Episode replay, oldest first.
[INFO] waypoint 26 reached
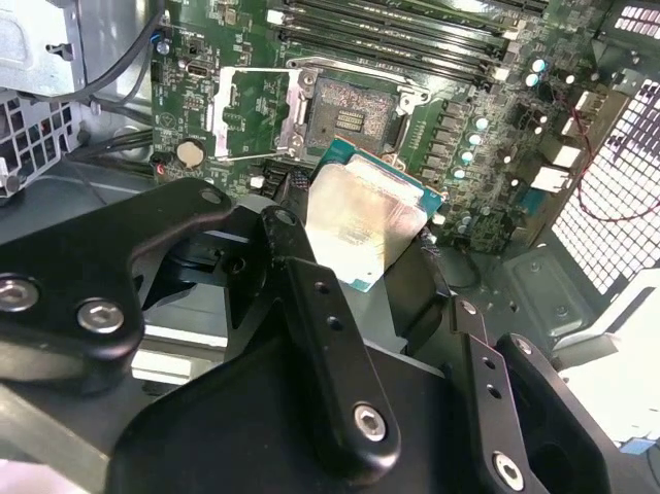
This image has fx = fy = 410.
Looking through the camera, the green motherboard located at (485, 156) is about 31.2 cm away.
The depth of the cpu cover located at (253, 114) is 29.7 cm.
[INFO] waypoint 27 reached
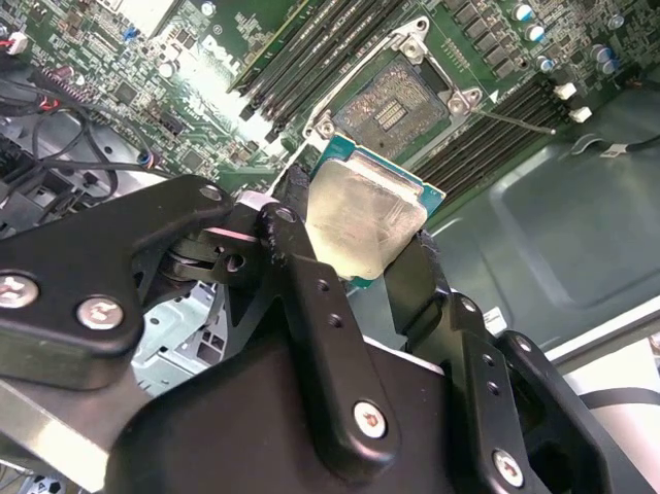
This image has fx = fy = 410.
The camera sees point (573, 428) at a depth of 9.0 cm.
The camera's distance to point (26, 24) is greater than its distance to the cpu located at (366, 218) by 9.9 cm.
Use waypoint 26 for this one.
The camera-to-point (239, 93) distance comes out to 28.9 cm.
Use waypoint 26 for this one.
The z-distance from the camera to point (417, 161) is 31.5 cm.
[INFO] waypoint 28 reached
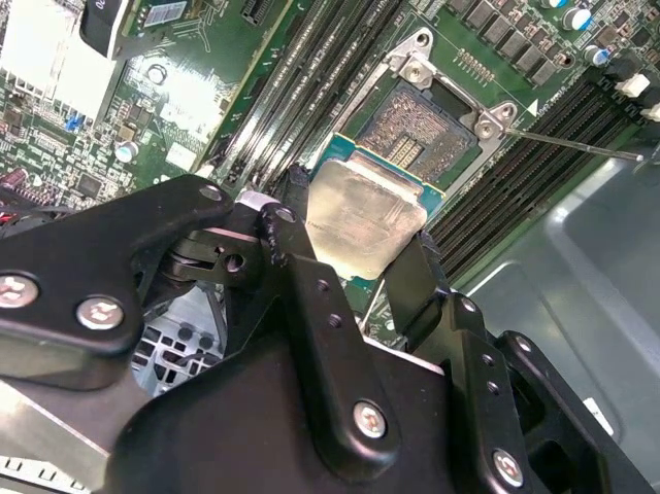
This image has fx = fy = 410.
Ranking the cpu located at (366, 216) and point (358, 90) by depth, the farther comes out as point (358, 90).
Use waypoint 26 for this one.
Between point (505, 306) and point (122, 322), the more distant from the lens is point (505, 306).
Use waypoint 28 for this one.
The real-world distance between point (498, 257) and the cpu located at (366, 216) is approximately 13.9 cm.
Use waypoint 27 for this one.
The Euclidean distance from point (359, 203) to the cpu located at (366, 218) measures 0.7 cm.
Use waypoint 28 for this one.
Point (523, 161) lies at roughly 21.4 cm from the camera.
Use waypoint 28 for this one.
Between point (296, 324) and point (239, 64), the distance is 15.4 cm.
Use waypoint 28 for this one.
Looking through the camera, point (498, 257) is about 24.8 cm away.
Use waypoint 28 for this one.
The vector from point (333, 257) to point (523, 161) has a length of 12.7 cm.
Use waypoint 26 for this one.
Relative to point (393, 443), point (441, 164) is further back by 25.5 cm.
